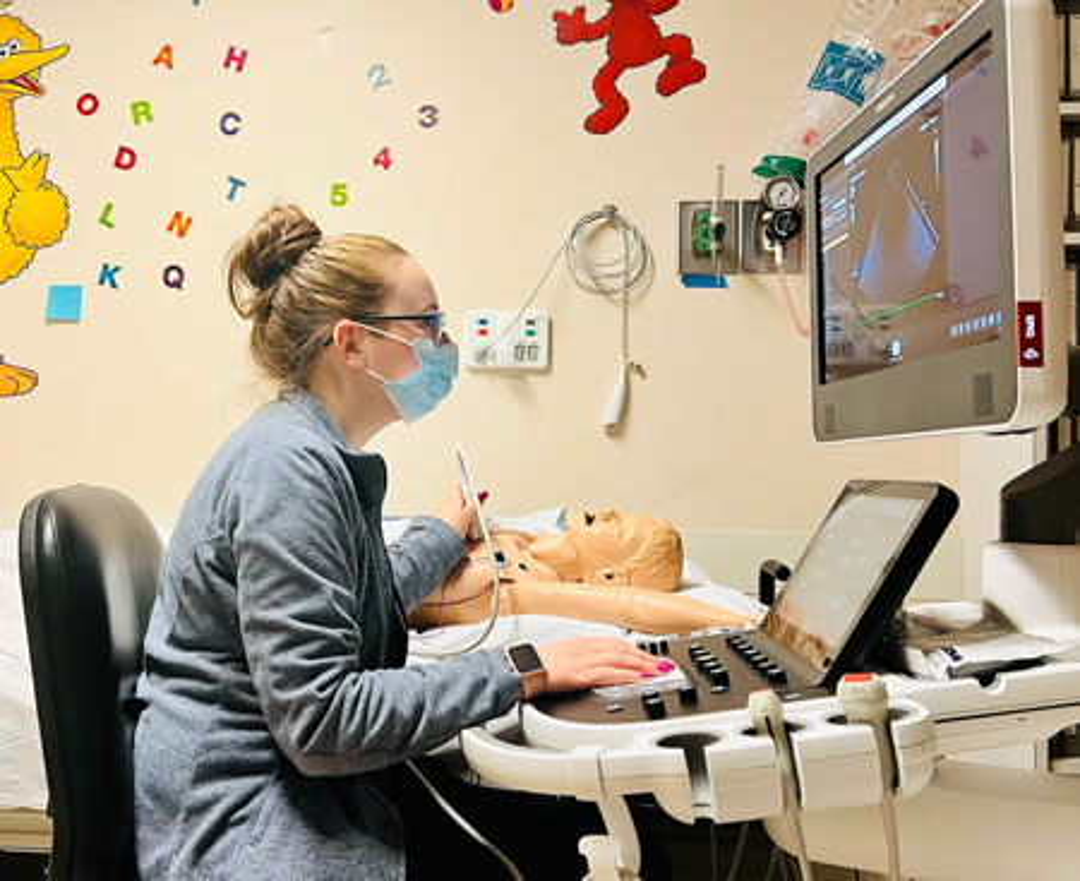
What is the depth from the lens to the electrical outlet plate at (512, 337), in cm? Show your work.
Edges: (466, 341), (551, 341)
Physical size parallel to the image plane ~ 19.3 cm
Size in the image = 551 - 466 = 85 px
Focal length ~ 940 px
Depth = focal length * physical size / size in the image = 940 * 19.3 / 85 = 213.4 cm
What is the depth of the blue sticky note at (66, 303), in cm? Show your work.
Edges: (63, 284), (63, 323)
Physical size parallel to the image plane ~ 9.3 cm
Size in the image = 323 - 284 = 39 px
Depth = focal length * physical size / size in the image = 940 * 9.3 / 39 = 224.2 cm
